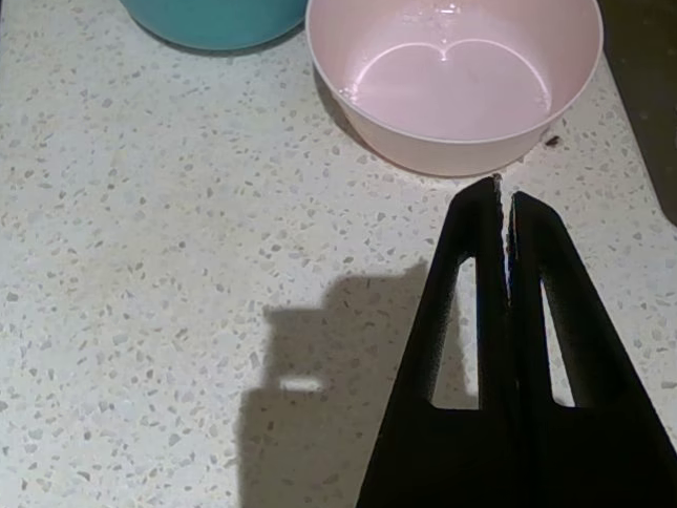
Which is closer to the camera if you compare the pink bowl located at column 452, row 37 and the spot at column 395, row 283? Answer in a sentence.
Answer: In the comparison between the pink bowl located at column 452, row 37 and the spot at column 395, row 283, the closer to the camera is the spot at column 395, row 283.
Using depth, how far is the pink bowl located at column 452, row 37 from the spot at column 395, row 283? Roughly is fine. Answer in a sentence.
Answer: Taking depth into account, the pink bowl located at column 452, row 37 and the spot at column 395, row 283 are 13 centimetres apart.
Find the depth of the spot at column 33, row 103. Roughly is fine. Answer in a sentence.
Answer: From where the picture was taken, the spot at column 33, row 103 is about 32 centimetres away.
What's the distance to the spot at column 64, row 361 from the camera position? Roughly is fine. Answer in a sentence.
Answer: The spot at column 64, row 361 is at a depth of 27 centimetres.
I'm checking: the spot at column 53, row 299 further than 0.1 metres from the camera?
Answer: yes
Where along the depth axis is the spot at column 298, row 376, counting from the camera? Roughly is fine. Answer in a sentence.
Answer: From the lens, the spot at column 298, row 376 is about 27 centimetres away.
